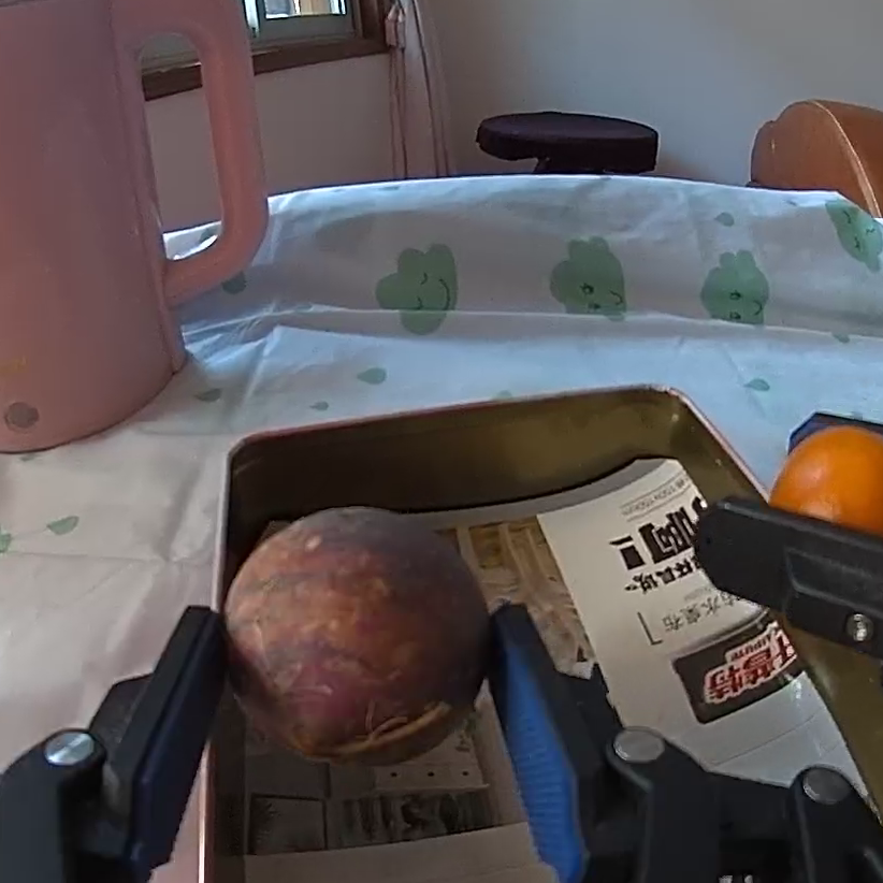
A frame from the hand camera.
Which is longer, physically speaking: the brown-purple round fruit located at (x=356, y=634) or the pink kettle?
The pink kettle.
Imagine the robot picked up the open metal tin located at (x=426, y=433) and placed it at the brown-purple round fruit located at (x=356, y=634). Would it have moved the object closer to the camera or farther from the camera?
Closer.
Direction check: does moving the open metal tin located at (x=426, y=433) to the pink kettle mean going left or right in the image?
Left.
Seen from the wrist camera, is moving the brown-purple round fruit located at (x=356, y=634) toward the pink kettle a move to the right or to the left?
Left.
To head to the pink kettle, should the open metal tin located at (x=426, y=433) move down or up in the image?
Up.
